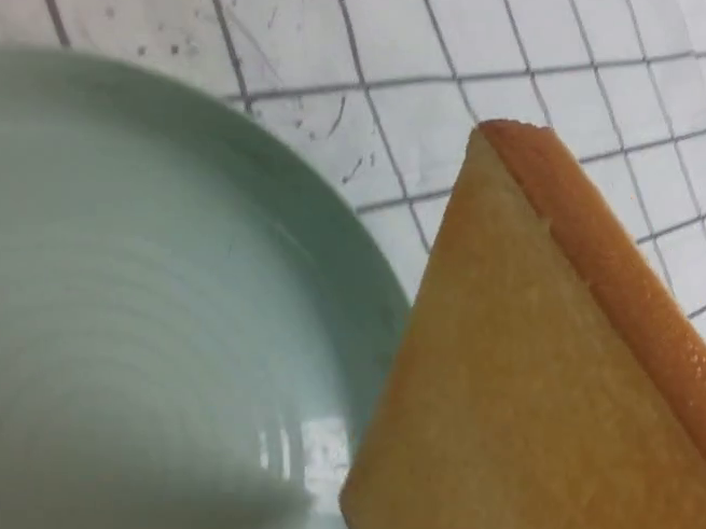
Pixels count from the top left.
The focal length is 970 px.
what is distance of point (219, 514) to the camera
(in cm) Reply in plain English. Answer: Around 24.3 cm.
How far does the camera sit from point (194, 143) in cm? Reply in plain English. Answer: I'd say 26.0 cm.
How far is point (194, 143) from point (240, 161) in cm? Reply in plain English. Answer: 1.4 cm or so.
Camera-to-point (349, 356) range in cm? Reply in plain English. Answer: Approximately 28.3 cm.
Estimate how far from the lens point (223, 473) is. (in cm) Reply in plain English. Answer: It's roughly 24.7 cm from the lens.
Point (402, 453) from point (349, 356), distance in cm? Reply in plain English. Answer: Around 6.2 cm, point to point.
what depth is point (402, 453) at
(in cm) Reply in plain English. Answer: Close to 22.5 cm.
